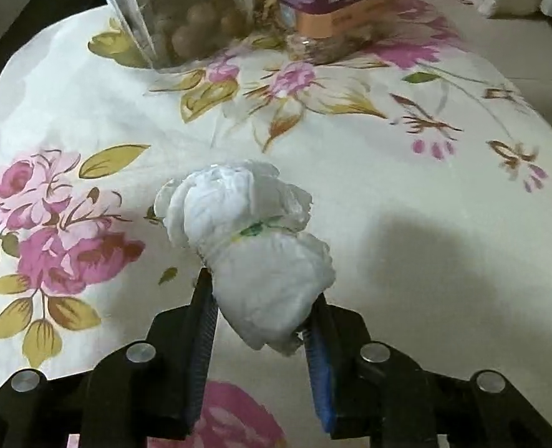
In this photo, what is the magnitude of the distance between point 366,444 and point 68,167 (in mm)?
251

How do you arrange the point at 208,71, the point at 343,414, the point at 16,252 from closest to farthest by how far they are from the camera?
1. the point at 343,414
2. the point at 16,252
3. the point at 208,71

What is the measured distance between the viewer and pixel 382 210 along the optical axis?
208 mm

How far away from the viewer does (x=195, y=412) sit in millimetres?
72

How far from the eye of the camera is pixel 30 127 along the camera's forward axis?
0.268m

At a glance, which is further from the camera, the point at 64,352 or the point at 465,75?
the point at 465,75

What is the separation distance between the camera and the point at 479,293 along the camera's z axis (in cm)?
18.0

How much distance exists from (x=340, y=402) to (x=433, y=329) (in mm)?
126

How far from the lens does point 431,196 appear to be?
0.209m

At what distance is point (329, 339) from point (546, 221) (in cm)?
18.9

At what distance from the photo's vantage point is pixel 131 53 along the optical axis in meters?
0.291

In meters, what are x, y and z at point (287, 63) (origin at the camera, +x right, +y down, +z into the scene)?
(0.009, -0.119, 0.268)

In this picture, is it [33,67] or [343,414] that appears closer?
[343,414]

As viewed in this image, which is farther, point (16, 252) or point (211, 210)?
point (16, 252)

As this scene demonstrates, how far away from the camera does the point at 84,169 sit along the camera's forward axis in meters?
0.240

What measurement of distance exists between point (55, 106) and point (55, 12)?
1.889ft

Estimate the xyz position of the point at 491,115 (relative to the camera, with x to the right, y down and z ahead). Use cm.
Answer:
(15.2, -7.2, 23.1)

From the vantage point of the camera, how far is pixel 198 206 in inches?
4.07

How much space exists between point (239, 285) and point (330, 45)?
8.79 inches

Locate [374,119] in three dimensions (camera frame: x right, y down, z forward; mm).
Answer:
(64, -66, 236)

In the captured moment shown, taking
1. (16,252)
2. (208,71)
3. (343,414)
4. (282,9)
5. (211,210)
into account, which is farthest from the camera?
(208,71)

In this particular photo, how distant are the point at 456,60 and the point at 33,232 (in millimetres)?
338

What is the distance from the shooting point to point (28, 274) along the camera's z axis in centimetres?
20.8
